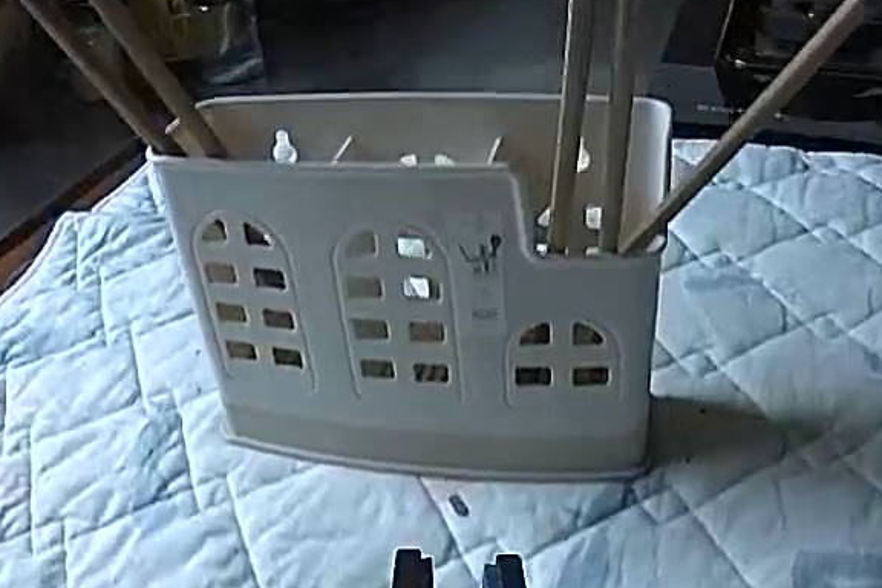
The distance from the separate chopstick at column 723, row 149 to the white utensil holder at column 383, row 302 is 5 inches.
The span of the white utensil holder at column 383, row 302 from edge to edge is 7 inches.
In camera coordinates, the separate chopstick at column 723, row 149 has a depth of 12 inches.
